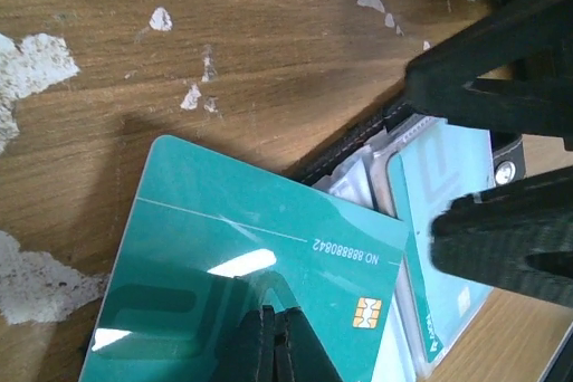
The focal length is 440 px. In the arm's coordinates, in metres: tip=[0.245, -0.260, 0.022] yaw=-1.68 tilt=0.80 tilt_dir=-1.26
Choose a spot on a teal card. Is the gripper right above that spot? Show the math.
Teal card: at (227, 237)
Spot straight below the gripper: (235, 316)
Gap right in the picture ≈ -0.009 m
Gap up in the picture ≈ 0.023 m
Picture right, in the arm's axes = (cos(yaw), sin(yaw)) = (cos(-1.68), sin(-1.68)) = (-0.109, -0.994)
Picture up, in the arm's axes = (-sin(yaw), cos(yaw)) = (0.994, -0.109)
Move = gap right × picture right + gap up × picture up = -0.009 × (-0.109, -0.994) + 0.023 × (0.994, -0.109) = (0.024, 0.006) m
Goal = tip + move = (0.245, -0.260) + (0.024, 0.006) = (0.269, -0.254) m
Distance to move = √(0.024² + 0.006²) = 0.025 m
Lined up (within 0.02 m)? 0.025 ≥ 0.02, so no
